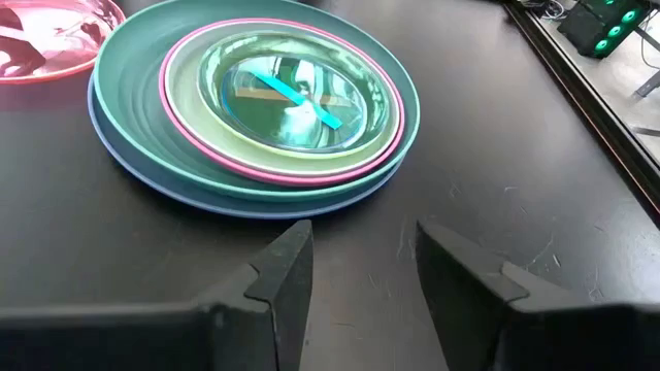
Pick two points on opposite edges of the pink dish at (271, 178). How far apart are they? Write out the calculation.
Actual size ≈ 17.9 cm
Edges: (160, 67), (401, 136)
Size in the image = √((401 - 160)² + (136 - 67)²) = 251 px
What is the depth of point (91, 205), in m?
0.209
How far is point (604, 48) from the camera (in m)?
2.909
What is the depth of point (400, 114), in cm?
26.1
